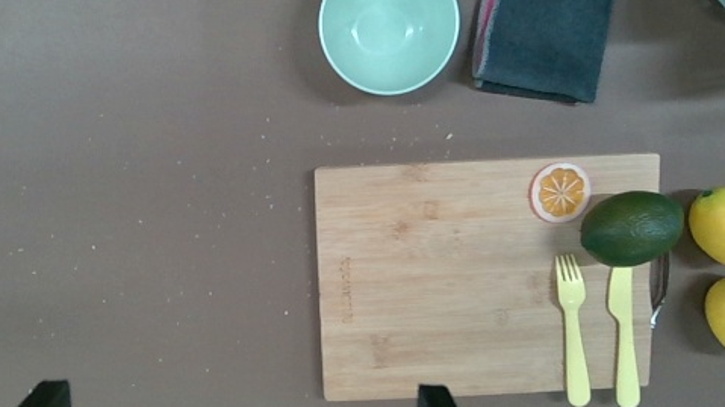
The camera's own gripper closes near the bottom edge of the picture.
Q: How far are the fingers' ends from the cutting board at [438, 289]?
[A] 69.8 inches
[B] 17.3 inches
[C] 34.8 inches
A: B
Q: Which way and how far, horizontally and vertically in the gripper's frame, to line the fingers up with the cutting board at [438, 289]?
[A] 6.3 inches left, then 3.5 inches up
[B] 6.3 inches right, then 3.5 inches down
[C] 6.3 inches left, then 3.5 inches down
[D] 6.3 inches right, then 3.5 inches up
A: B
